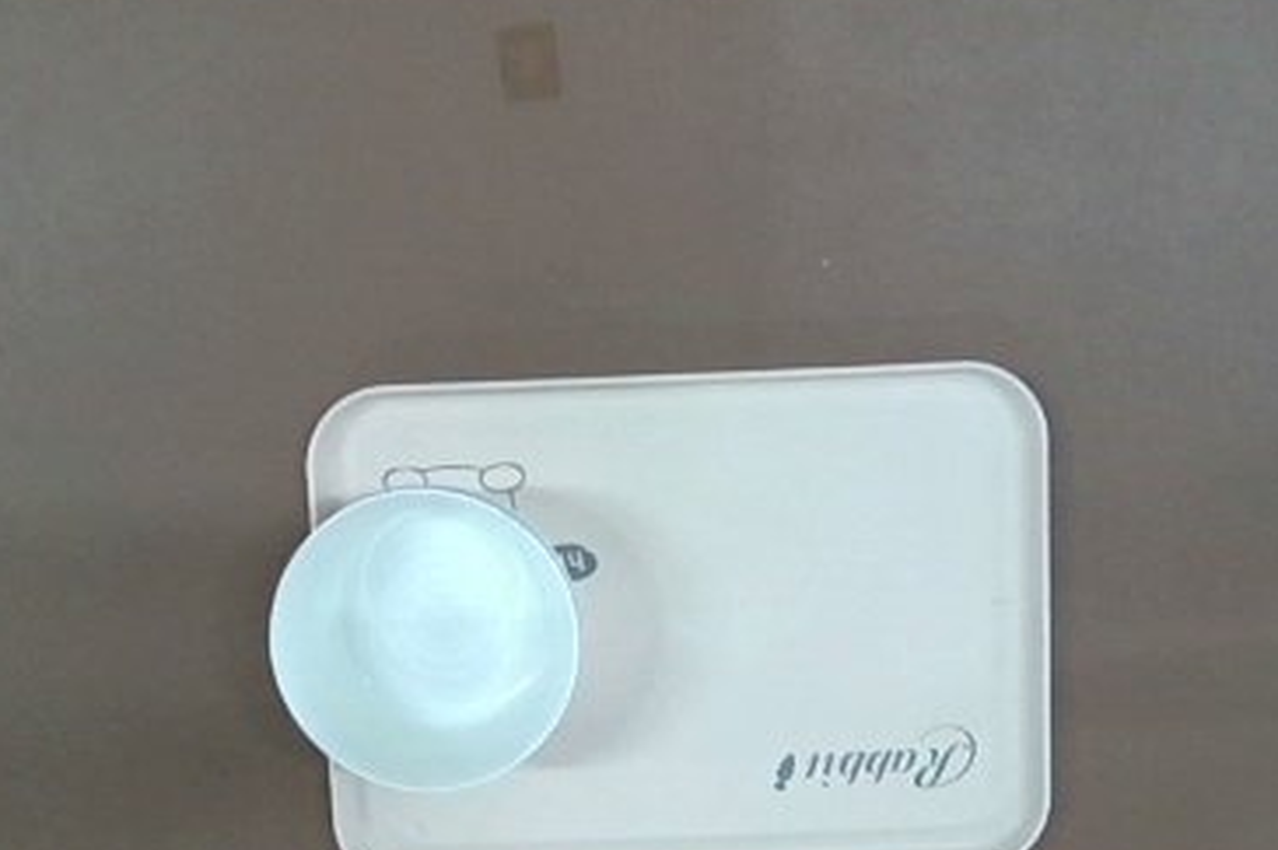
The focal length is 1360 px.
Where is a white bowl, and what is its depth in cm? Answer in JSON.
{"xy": [421, 624], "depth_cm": 56.1}
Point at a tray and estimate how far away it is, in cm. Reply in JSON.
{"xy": [803, 554], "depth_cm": 57.2}
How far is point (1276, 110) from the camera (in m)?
0.55
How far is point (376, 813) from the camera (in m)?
0.59
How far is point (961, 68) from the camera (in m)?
0.55
